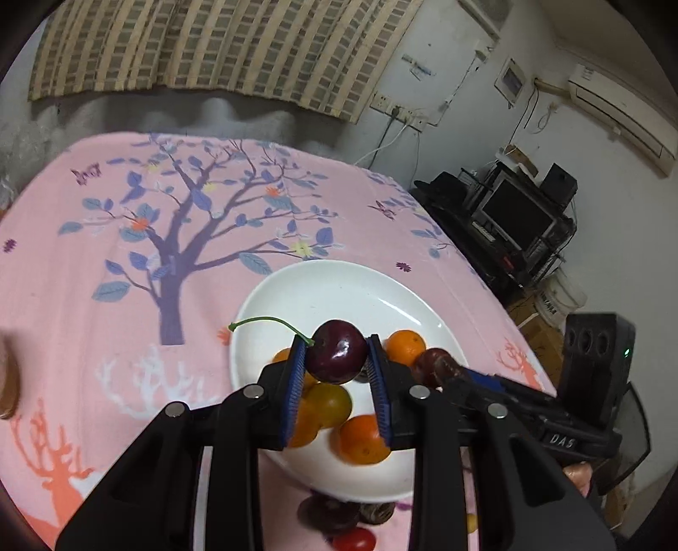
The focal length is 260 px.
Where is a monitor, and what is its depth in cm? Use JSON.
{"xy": [516, 217], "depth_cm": 121.2}
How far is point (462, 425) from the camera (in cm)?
6.5
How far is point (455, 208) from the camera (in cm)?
117.3
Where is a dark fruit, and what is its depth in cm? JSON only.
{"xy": [335, 358], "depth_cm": 10.6}
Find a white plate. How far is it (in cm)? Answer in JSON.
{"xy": [312, 293], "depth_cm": 28.1}
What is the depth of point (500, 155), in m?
1.152
